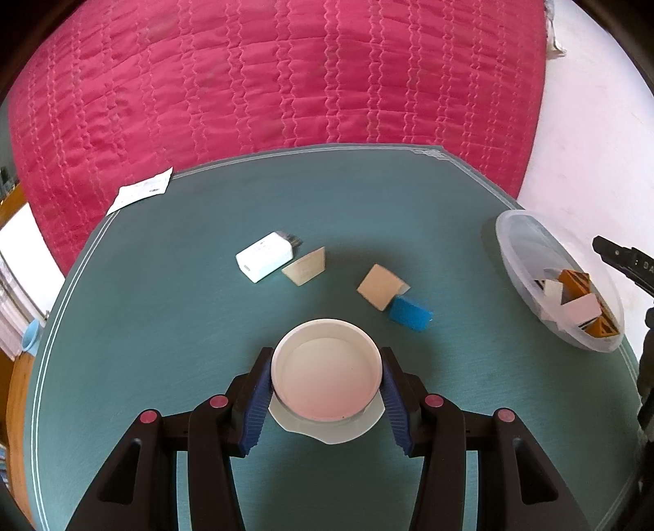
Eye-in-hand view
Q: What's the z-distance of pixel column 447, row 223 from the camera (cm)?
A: Looks like 29 centimetres.
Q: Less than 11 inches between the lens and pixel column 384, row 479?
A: yep
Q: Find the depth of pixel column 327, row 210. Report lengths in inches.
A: Looks like 12 inches.
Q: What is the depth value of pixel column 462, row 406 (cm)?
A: Pixel column 462, row 406 sits about 14 centimetres away.
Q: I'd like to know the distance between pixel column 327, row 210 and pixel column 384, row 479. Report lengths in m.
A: Just about 0.28 metres.
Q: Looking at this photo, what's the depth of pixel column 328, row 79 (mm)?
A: The camera is 401 millimetres from pixel column 328, row 79.
